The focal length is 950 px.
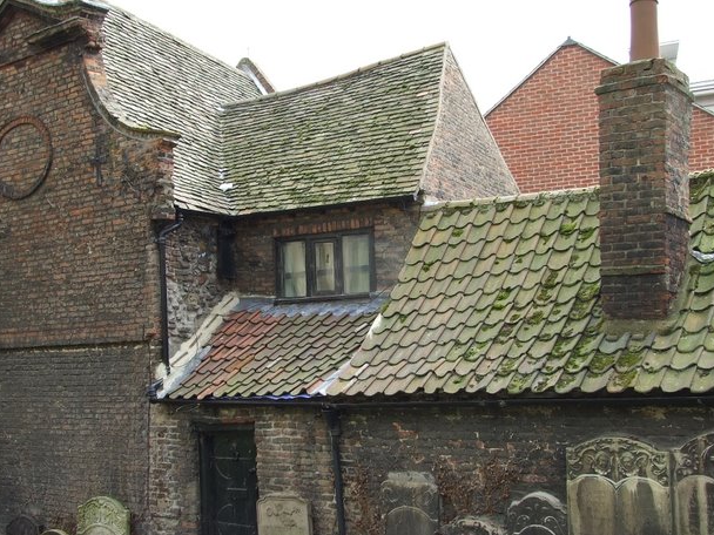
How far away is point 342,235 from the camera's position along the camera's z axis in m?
13.7

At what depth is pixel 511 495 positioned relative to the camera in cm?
982

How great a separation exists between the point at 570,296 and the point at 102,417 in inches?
274

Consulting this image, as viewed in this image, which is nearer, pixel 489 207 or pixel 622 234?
pixel 622 234

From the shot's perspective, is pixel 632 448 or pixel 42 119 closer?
pixel 632 448

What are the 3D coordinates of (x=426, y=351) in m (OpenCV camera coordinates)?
(0.79, 0.95, 10.73)

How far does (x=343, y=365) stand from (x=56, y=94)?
667 cm

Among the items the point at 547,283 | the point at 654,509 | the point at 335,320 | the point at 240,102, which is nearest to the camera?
the point at 654,509

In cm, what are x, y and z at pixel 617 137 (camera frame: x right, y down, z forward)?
(272, -136, 998)

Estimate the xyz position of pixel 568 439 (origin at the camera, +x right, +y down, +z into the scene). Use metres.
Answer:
(2.12, 1.72, 9.49)

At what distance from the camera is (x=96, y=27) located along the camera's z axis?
47.2 feet

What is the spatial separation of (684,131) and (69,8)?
9083 mm

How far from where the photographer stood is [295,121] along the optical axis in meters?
16.1

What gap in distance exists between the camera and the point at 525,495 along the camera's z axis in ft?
31.9

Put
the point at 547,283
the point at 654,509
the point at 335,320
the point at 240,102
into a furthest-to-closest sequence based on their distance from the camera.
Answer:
the point at 240,102 > the point at 335,320 > the point at 547,283 > the point at 654,509

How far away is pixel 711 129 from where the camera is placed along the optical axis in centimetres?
1964

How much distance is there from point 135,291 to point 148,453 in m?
2.25

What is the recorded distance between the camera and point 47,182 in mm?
14633

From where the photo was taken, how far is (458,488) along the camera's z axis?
33.4 ft

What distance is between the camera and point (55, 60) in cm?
1473

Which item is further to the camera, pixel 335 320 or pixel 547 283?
pixel 335 320

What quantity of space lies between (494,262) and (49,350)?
23.0 ft

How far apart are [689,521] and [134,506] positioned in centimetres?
756
